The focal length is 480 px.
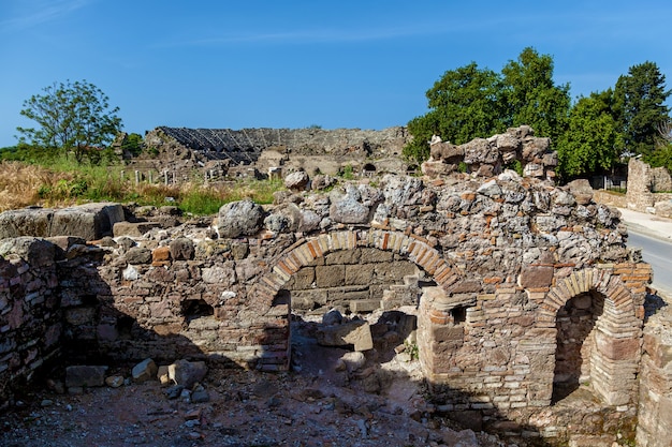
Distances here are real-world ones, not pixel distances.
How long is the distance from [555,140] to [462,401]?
24.7 metres

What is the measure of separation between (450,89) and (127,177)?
23274 mm

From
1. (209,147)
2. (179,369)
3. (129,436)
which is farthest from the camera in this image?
(209,147)

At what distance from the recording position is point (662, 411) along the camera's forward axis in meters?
6.16

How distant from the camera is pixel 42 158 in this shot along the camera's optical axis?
15859 millimetres

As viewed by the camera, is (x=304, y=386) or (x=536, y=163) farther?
(x=536, y=163)

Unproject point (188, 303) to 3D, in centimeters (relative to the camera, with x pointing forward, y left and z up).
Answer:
(618, 190, -104)

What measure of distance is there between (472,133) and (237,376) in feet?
79.9

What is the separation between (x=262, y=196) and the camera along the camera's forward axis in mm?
8688

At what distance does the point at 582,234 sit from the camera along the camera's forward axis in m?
6.34

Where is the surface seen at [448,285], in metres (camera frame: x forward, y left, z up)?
(6.22, -1.45, -0.81)

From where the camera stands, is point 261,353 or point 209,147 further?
point 209,147

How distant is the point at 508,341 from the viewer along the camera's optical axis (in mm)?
6453

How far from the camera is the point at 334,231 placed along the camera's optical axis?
19.9ft

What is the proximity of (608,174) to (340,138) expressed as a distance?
18.8 metres

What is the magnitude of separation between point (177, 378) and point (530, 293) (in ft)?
15.0

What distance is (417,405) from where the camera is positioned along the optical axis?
641cm

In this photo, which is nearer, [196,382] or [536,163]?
[196,382]

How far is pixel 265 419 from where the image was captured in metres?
5.18

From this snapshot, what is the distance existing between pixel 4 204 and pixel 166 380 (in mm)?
4648

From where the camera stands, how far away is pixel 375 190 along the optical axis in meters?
6.11

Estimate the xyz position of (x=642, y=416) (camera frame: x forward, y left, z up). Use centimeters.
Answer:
(658, -419, -264)

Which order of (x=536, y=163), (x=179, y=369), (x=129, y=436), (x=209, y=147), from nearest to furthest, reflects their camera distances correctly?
(x=129, y=436), (x=179, y=369), (x=536, y=163), (x=209, y=147)
